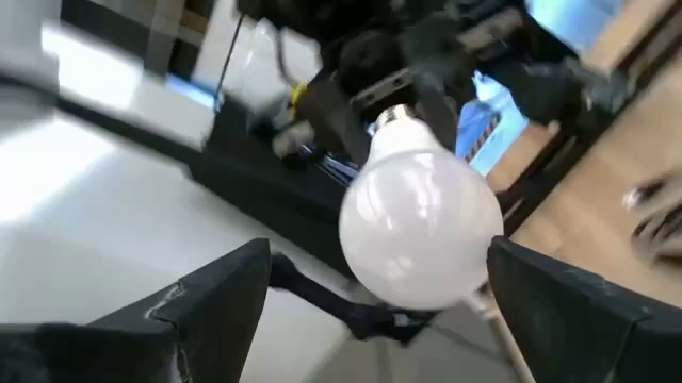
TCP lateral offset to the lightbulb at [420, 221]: 1.2 centimeters right
